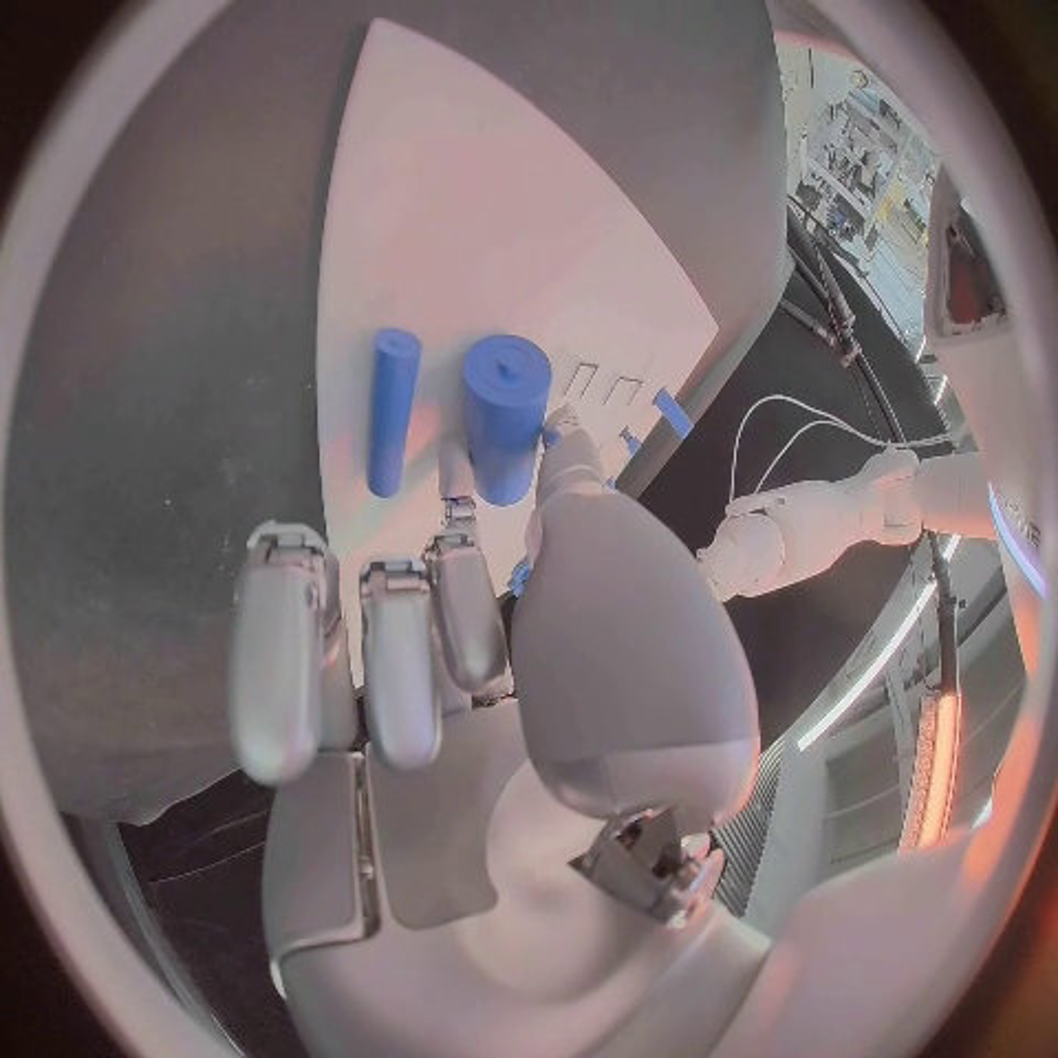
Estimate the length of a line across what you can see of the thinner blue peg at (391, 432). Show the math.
True size ≈ 4.8 cm
Opposite edges: (388, 497), (398, 330)
Apparent size = sqrt((398 - 388)^2 + (497 - 330)^2) = 167 px
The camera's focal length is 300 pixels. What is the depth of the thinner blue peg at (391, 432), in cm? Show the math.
Distance from the camera = focal length * true size / apparent size = 300 * 4.8 / 167 = 8.6 cm
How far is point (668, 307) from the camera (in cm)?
17.5
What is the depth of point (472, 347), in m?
0.102
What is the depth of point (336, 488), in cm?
10.6
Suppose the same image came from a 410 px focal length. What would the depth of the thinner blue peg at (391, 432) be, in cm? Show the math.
Distance from the camera = focal length * true size / apparent size = 410 * 4.8 / 167 = 11.8 cm
